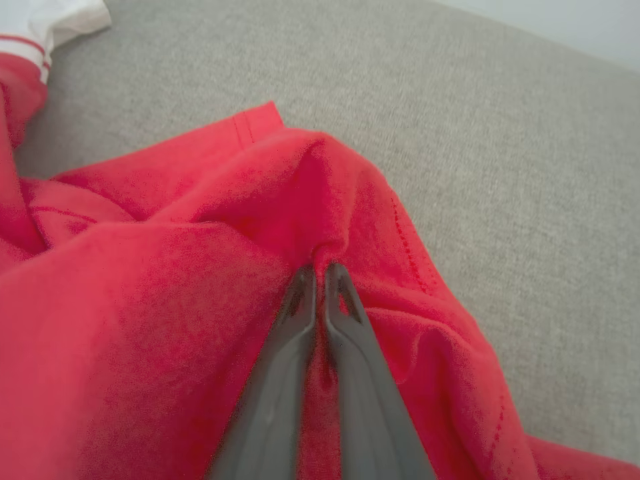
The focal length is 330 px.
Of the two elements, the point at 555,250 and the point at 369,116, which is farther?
the point at 369,116

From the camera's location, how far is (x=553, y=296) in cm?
12.2

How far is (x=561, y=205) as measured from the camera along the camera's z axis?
14.2 cm

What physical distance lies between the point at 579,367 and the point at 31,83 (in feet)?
0.826

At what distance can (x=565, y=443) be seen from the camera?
3.95 inches

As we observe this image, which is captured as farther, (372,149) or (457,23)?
(457,23)

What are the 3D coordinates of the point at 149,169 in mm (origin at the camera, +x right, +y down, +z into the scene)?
(-70, -29, 139)

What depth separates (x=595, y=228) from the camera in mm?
137

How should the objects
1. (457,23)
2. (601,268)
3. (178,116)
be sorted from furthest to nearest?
(457,23) > (178,116) > (601,268)

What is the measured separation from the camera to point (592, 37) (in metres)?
0.293

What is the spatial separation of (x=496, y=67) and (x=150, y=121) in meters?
0.188

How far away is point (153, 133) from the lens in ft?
0.497

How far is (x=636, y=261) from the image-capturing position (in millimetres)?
131

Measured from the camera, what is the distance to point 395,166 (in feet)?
0.484

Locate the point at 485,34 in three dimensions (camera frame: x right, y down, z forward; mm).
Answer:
(105, -130, 205)

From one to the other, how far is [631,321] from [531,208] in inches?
2.38

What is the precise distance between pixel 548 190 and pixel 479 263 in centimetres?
5.5

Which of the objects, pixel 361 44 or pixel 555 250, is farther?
pixel 361 44

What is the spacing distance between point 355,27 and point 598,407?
0.223 m

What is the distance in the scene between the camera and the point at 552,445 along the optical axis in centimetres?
9.6

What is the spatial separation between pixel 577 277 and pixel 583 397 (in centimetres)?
4.7

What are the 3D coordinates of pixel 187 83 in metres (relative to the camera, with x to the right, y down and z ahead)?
(-0.064, -0.077, 0.167)

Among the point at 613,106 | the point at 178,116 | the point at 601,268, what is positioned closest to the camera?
the point at 601,268
